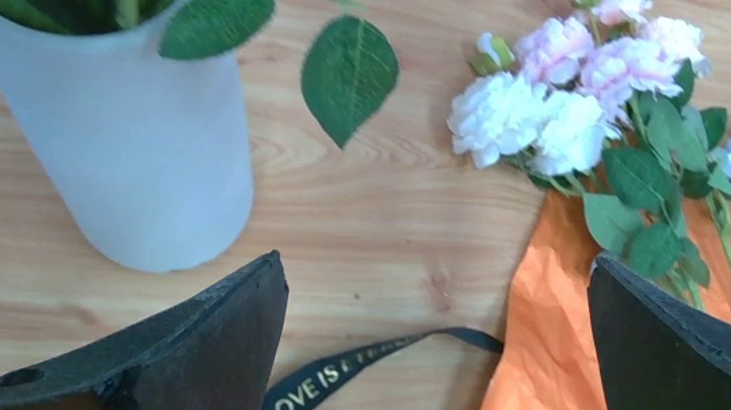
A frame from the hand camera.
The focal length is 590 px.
Pulled directly away from the camera, would the pink bloom at x=552, y=50 lead the way ahead of the vase at x=130, y=118?
Answer:
yes
Would the vase at x=130, y=118 need a longer hook than the pink bloom at x=552, y=50 to pull it in to the camera?
Answer:
no
If a hook dragged the vase at x=130, y=118 horizontally until it lined up with the picture's centre, would it move right or left?
Answer:
right
As the camera sees it, on which side, left or right, is the pink bloom at x=552, y=50 free to be touched without a sideways swipe also catching the vase at x=130, y=118?
Answer:
right
If the image is covered over from the top downward, is the vase at x=130, y=118 hidden before the pink bloom at x=552, y=50?
Answer:
no
Treated as a south-up map, would the vase at x=130, y=118 lie to the north of the pink bloom at x=552, y=50?
Answer:
yes
